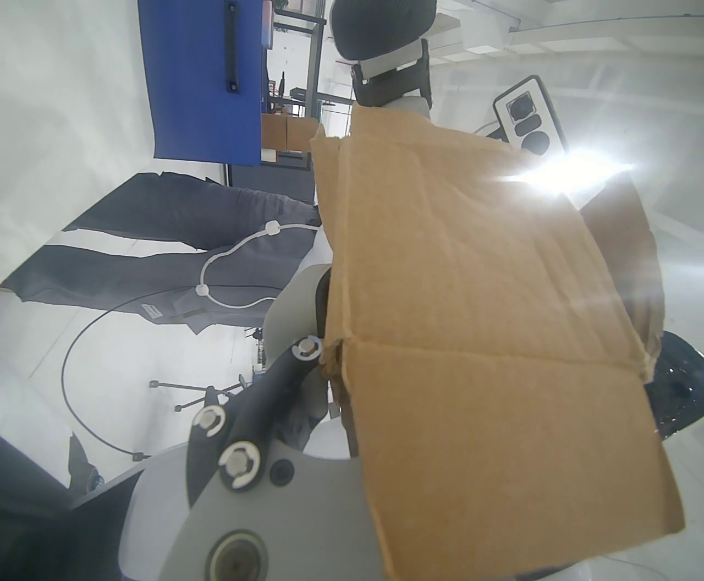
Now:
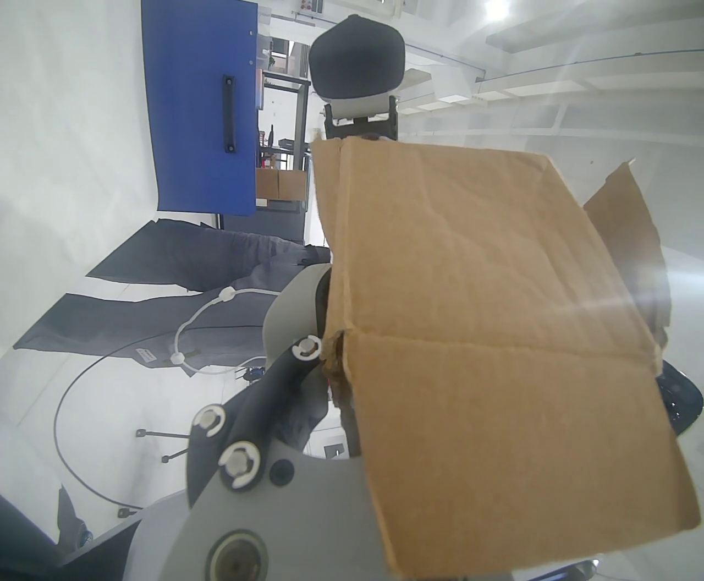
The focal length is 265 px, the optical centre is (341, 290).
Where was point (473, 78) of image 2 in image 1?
[507, 27]
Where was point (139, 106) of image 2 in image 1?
[131, 35]
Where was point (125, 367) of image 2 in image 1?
[135, 322]
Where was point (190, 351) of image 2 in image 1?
[195, 309]
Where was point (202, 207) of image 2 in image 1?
[203, 155]
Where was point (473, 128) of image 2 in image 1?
[502, 84]
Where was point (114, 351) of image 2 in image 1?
[119, 305]
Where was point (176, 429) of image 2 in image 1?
[189, 381]
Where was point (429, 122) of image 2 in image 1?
[455, 75]
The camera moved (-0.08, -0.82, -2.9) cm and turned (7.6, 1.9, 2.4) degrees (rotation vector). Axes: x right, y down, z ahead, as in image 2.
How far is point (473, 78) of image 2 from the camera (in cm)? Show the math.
Same point in image 1: (507, 27)
Lens distortion: too large to triangulate
Estimated depth: about 616.6 cm
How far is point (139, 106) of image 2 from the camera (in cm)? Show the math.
Same point in image 1: (131, 35)
Lens distortion: too large to triangulate
Estimated depth: about 39.3 cm
